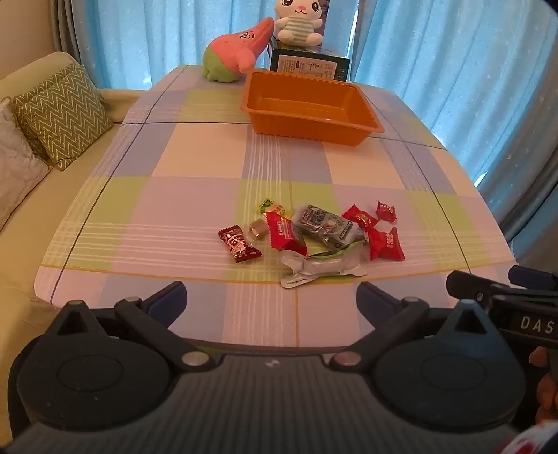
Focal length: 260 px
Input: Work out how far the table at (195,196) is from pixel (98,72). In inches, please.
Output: 52.1
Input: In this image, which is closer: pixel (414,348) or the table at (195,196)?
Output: pixel (414,348)
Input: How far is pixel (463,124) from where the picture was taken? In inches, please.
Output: 32.7
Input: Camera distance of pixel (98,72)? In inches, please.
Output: 40.1
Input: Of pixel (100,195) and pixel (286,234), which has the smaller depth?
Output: pixel (286,234)
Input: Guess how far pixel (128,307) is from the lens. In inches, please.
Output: 3.2
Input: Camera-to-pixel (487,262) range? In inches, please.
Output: 13.3
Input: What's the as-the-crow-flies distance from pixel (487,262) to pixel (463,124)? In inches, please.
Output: 32.2
